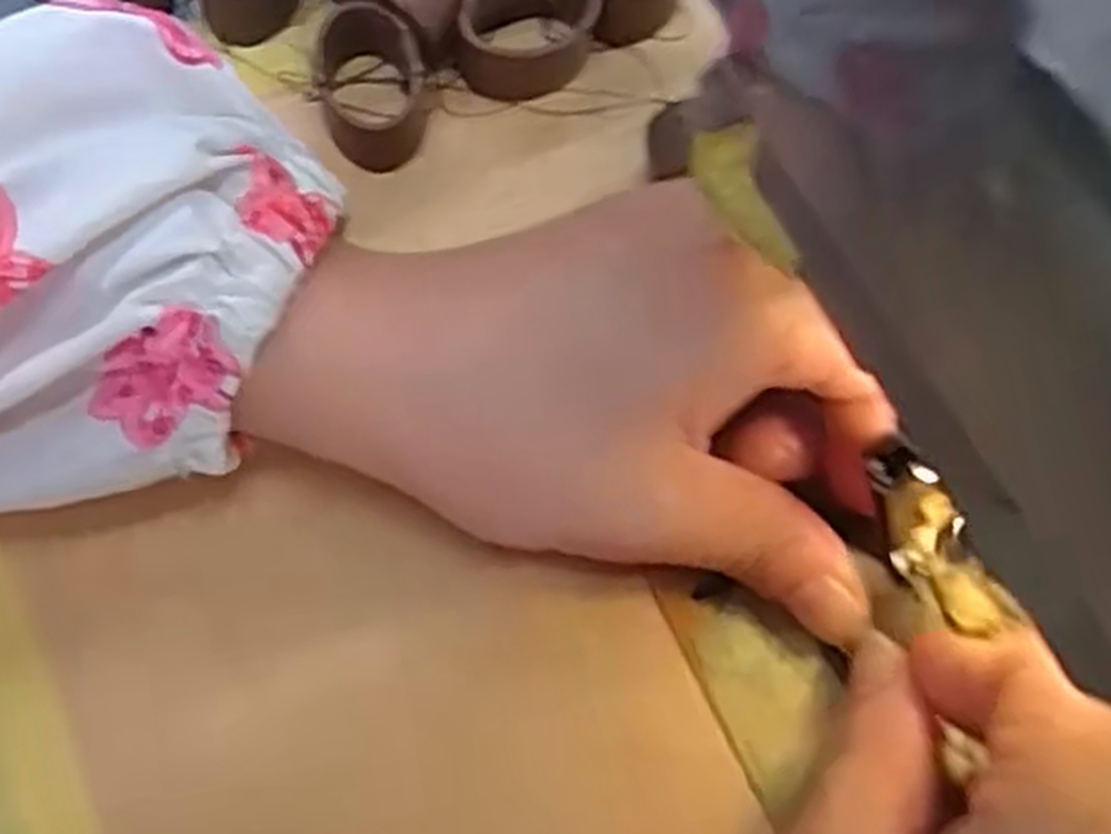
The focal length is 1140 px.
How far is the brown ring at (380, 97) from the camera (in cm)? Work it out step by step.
Edges: (357, 1), (385, 172)
Physical size ≈ 3.9 cm
Size in the image = √((385 - 357)² + (172 - 1)²) = 173 px
Depth = focal length × physical size / size in the image = 1140 × 3.9 / 173 = 25.7 cm
